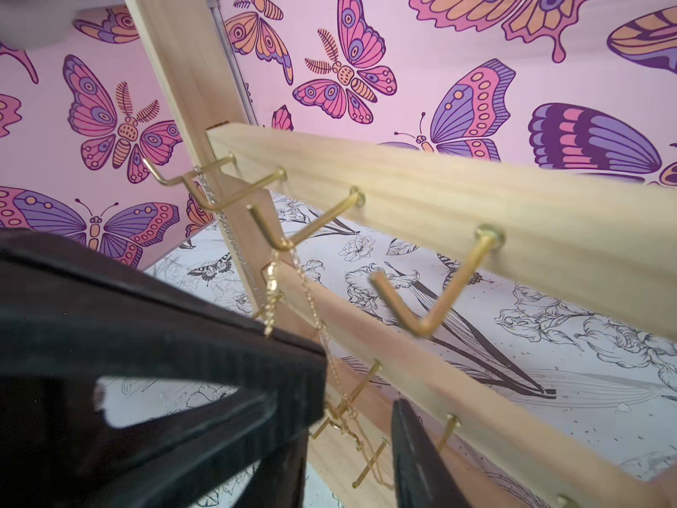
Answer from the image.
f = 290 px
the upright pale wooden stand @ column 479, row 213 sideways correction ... Right 0.03 m
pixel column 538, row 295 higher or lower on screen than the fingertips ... Higher
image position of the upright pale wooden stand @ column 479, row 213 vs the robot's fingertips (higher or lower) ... Higher
